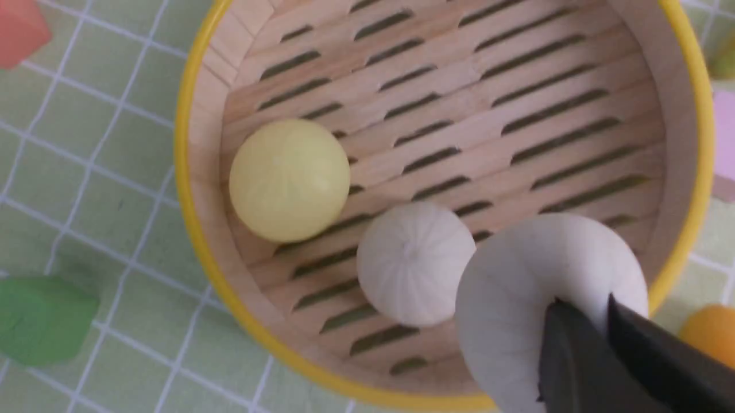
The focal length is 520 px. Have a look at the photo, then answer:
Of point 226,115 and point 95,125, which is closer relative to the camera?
point 226,115

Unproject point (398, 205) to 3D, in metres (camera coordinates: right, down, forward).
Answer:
(0.010, -0.005, 0.250)

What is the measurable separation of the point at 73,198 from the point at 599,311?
12.12 inches

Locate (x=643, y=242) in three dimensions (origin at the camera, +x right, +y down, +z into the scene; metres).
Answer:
(0.113, 0.011, 0.223)

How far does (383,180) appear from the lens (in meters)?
0.254

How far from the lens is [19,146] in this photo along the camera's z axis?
32.5cm

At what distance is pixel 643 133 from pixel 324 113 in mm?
150

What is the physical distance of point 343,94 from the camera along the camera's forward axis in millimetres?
263

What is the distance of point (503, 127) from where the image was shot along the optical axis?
0.811 ft

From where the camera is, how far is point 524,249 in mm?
127

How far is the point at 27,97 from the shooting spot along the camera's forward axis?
328mm

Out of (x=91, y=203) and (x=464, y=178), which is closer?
(x=464, y=178)

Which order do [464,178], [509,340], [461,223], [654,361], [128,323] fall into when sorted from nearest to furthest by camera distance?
1. [654,361]
2. [509,340]
3. [461,223]
4. [464,178]
5. [128,323]

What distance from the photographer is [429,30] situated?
0.258m

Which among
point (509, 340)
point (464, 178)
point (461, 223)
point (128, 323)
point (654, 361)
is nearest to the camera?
point (654, 361)

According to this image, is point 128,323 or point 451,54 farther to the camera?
point 128,323

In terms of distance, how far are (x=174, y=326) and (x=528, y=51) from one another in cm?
23.6

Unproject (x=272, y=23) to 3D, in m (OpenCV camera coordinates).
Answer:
(-0.055, -0.100, 0.271)

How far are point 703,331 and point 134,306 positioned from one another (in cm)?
28.5

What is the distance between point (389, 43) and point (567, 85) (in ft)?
0.291

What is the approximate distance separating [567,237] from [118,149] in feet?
0.915

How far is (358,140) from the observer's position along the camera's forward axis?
0.259m

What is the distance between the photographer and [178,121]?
236 millimetres
